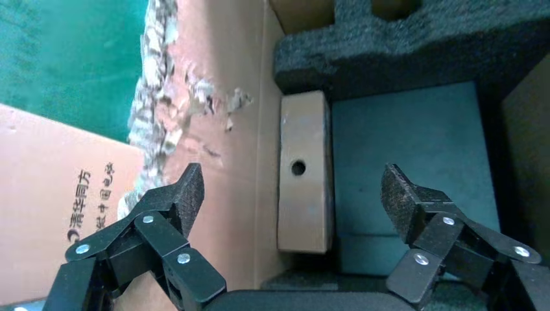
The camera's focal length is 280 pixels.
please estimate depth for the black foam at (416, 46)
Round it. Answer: 0.27 m
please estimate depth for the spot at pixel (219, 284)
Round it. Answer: 0.08 m
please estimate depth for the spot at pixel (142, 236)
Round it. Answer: 0.10 m
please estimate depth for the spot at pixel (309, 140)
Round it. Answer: 0.32 m
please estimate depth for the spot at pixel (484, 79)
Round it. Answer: 0.31 m
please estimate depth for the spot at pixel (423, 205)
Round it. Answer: 0.12 m
